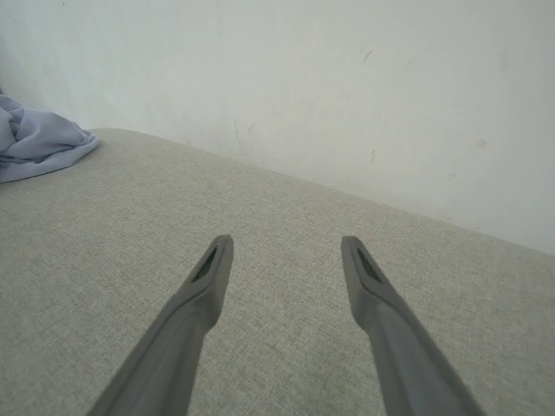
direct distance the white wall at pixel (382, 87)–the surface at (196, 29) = 333mm.
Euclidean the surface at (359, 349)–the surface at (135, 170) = 311mm.
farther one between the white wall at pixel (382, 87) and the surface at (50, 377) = The white wall at pixel (382, 87).
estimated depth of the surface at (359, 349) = 148mm.
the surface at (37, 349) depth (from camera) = 149mm.
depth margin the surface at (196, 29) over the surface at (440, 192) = 110mm.
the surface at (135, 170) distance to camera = 342mm.
